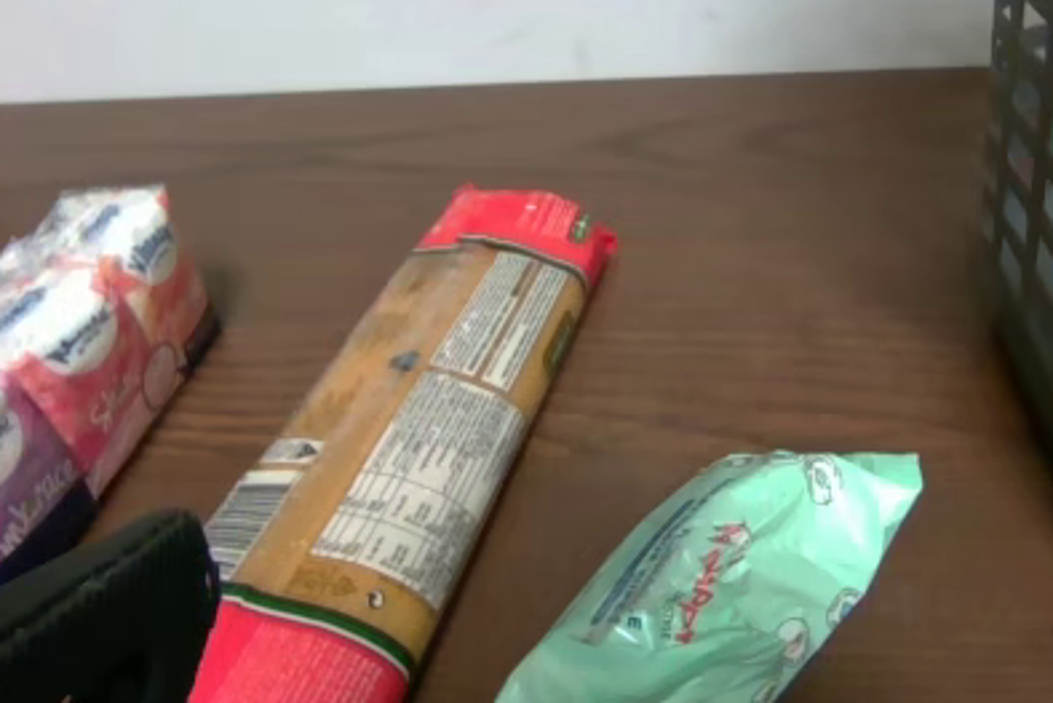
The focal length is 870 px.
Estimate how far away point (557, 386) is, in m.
0.358
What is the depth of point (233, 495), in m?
0.286
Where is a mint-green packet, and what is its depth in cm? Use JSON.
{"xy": [733, 578], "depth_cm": 22.6}
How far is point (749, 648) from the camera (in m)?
0.221
